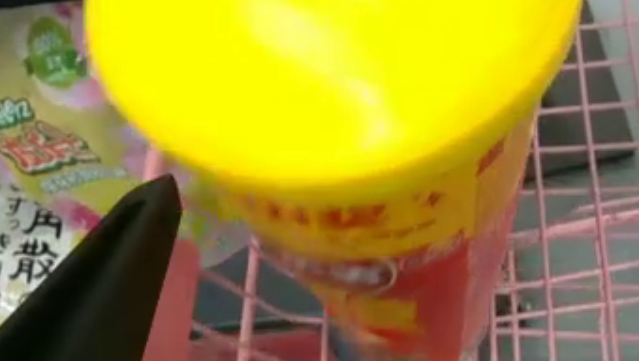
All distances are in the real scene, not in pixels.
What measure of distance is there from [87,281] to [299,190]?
39 mm

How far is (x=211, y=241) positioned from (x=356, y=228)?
0.343 meters

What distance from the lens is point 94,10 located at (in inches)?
3.58

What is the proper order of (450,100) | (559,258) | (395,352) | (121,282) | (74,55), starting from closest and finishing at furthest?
(450,100) → (121,282) → (395,352) → (74,55) → (559,258)

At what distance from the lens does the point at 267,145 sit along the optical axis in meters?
0.077

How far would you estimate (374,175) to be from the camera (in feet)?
0.246

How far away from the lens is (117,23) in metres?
0.088

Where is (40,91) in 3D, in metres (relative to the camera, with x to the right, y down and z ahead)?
(-0.141, -0.045, 0.327)

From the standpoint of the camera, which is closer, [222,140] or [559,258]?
[222,140]

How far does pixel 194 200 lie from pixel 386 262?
29.3 centimetres

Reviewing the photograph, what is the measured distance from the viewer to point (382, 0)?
0.079m

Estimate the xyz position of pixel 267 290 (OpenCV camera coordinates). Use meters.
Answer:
(-0.035, 0.078, 0.432)

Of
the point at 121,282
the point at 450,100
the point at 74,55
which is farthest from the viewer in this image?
the point at 74,55

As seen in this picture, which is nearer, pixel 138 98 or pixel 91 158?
pixel 138 98

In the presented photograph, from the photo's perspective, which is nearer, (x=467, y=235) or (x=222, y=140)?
(x=222, y=140)

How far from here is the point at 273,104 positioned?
78 mm

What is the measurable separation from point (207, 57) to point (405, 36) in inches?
1.00

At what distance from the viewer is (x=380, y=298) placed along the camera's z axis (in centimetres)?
12.6

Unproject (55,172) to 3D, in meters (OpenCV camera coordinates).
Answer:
(-0.159, -0.004, 0.388)

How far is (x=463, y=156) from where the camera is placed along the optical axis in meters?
0.078

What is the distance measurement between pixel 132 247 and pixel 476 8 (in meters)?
0.065

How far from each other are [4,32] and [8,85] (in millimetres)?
29

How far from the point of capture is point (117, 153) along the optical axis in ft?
1.119
